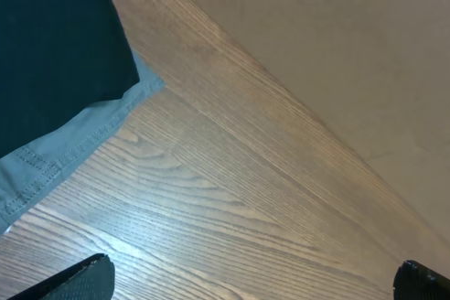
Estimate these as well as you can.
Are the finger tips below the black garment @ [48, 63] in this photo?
yes

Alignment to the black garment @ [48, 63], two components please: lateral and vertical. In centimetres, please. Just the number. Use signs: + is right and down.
(-15.0, -4.5)

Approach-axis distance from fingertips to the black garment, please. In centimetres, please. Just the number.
15.3

